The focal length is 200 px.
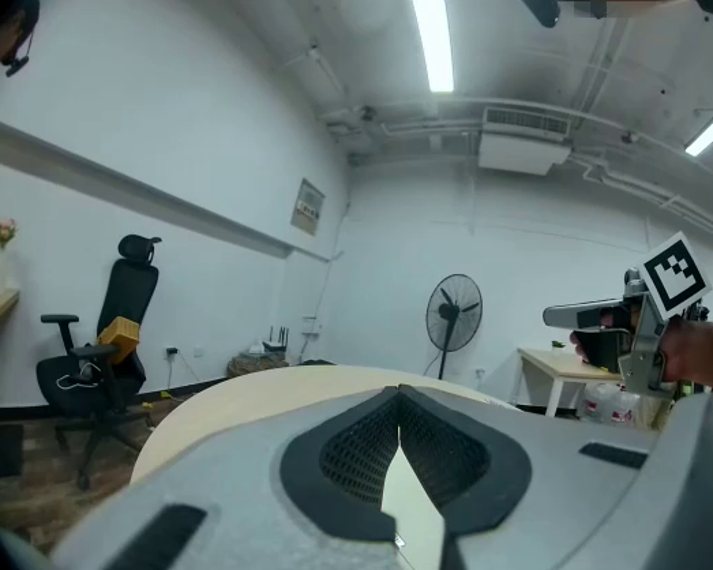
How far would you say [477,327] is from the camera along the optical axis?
1.957 metres

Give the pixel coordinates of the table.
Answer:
(261, 401)

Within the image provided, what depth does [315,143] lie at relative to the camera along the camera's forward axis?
2.120m

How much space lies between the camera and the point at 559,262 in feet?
5.441

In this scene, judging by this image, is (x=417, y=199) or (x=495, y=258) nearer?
(x=495, y=258)

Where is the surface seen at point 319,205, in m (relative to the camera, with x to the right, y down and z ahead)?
(-0.460, -0.961, 2.420)

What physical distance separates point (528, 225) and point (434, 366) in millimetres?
1993

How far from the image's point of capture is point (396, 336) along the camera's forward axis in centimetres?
235.1

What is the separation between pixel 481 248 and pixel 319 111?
247.2 cm

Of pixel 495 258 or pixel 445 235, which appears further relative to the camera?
pixel 445 235

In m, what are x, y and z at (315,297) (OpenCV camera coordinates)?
(-0.528, 0.166, 2.664)

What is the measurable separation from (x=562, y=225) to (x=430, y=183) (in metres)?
1.738

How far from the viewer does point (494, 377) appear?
1.851 m

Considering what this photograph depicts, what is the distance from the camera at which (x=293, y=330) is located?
241.1cm

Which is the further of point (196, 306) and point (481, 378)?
point (481, 378)

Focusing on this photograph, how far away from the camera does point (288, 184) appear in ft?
6.409

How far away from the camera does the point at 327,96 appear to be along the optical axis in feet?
5.873

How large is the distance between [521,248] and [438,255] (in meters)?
0.985
